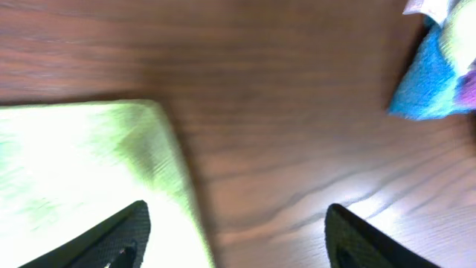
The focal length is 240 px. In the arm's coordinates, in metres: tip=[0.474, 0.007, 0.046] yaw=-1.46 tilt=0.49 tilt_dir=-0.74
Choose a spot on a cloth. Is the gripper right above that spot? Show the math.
Cloth: pixel (79, 148)
Where the gripper would land: (202, 182)
Gap right in the image ≈ -0.062 m
Gap up in the image ≈ 0.024 m
Image right, in the arm's axes = (cos(yaw), sin(yaw)) = (cos(-1.46), sin(-1.46)) = (0.111, -0.994)
Image up, in the arm's axes = (-sin(yaw), cos(yaw)) = (0.994, 0.111)
Move = gap right × image right + gap up × image up = -0.062 × (0.111, -0.994) + 0.024 × (0.994, 0.111) = (0.017, 0.064) m
Target = tip + move = (0.474, 0.007) + (0.017, 0.064) = (0.491, 0.071) m
Distance to move = √(0.017² + 0.064²) = 0.066 m
Lined up (within 0.02 m)? 0.066 ≥ 0.02, so no
